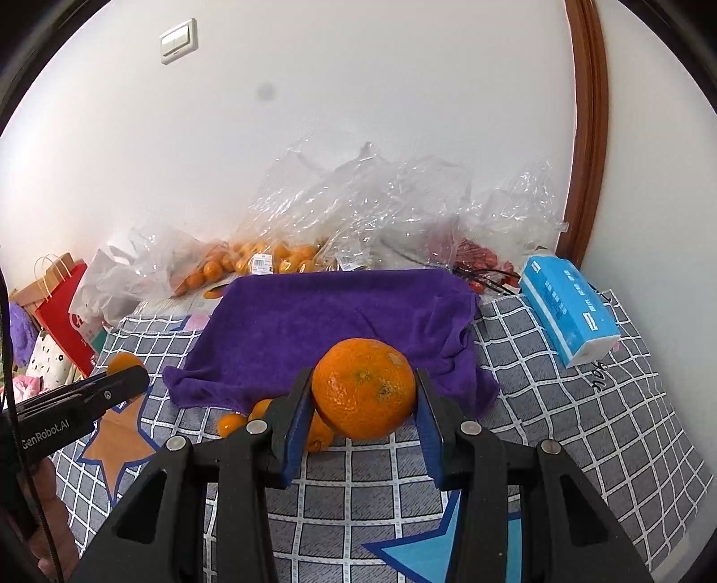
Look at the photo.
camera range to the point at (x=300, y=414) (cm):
8.4
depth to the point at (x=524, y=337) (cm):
30.8
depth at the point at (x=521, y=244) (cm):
43.1
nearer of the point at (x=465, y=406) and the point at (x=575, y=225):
point at (x=465, y=406)
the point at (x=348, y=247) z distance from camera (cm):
41.4
